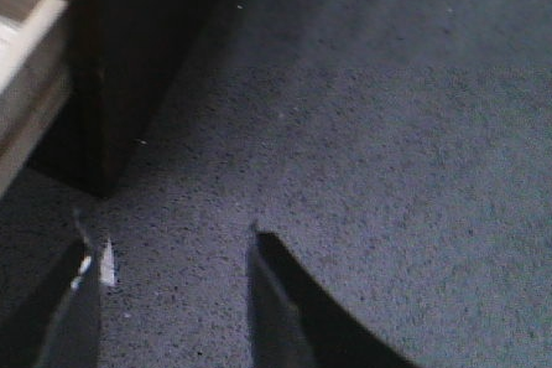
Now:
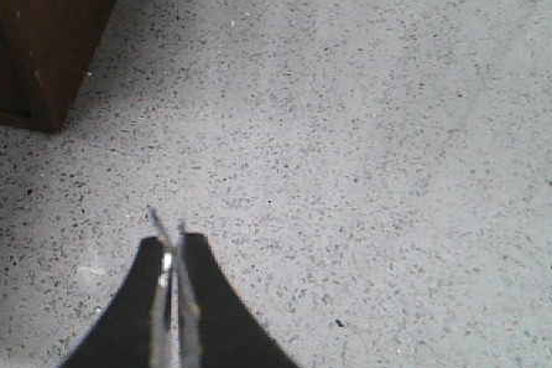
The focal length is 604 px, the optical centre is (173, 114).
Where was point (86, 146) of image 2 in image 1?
[129, 216]
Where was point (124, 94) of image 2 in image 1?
[171, 170]
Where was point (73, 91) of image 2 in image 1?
[127, 160]
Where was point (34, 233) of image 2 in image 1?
hidden
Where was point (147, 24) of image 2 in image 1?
[203, 100]
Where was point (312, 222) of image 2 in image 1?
hidden
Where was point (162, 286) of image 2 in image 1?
on the gripper
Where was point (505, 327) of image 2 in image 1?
out of view
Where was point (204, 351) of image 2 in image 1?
on the gripper
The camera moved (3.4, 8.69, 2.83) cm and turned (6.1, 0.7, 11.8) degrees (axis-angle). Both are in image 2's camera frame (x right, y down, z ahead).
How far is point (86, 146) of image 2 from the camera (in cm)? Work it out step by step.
Same point in image 1: (129, 216)
Lens distortion: small
Without the rotation = (129, 216) rotated by (-6.1, -0.7, -11.8) degrees = (150, 291)
Disparity in y = 291 - 146 = 145 px
Pixels from centre = 291 - 114 = 177 px
Depth = (focal length * move down - pixels from centre * move ahead) / disparity = (604 * 8.69 - 177 * 2.83) / 145 = (5248.76 - 500.91) / 145 = 4747.85 / 145 = 32.7 cm
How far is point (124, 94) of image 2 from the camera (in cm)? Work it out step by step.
Same point in image 1: (171, 170)
Lens distortion: small
Without the rotation = (171, 170) rotated by (-6.1, -0.7, -11.8) degrees = (182, 235)
Disparity in y = 235 - 94 = 141 px
Pixels from centre = 235 - 114 = 121 px
Depth = (focal length * move down - pixels from centre * move ahead) / disparity = (604 * 8.69 - 121 * 2.83) / 141 = (5248.76 - 342.43) / 141 = 4906.33 / 141 = 34.8 cm
